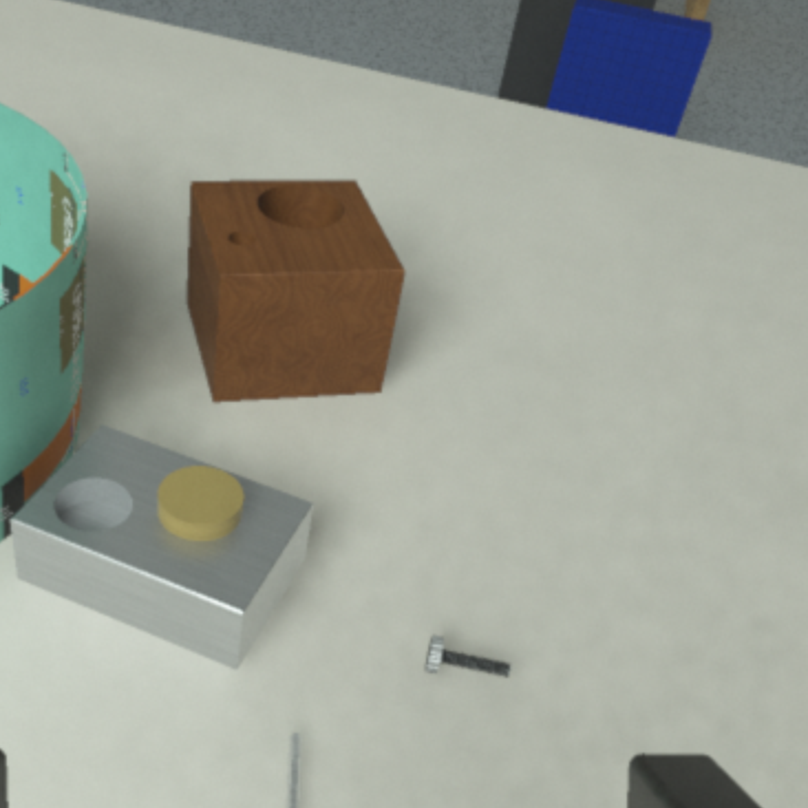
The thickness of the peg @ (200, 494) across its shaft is 27 mm.
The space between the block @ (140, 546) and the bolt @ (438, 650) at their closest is 51 mm.
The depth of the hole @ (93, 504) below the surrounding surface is 10 mm.
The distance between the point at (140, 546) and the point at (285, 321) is 123 mm.
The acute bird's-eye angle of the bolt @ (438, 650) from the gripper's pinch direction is 10°.
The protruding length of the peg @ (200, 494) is 7 mm.
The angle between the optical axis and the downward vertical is 53°.
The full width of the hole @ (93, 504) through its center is 25 mm.
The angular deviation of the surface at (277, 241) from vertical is 90°.
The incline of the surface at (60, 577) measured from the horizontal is 90°.
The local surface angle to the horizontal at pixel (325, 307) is 90°.
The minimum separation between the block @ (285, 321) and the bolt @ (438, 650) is 135 mm.
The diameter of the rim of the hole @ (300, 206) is 36 mm.
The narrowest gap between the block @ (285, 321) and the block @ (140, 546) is 62 mm.
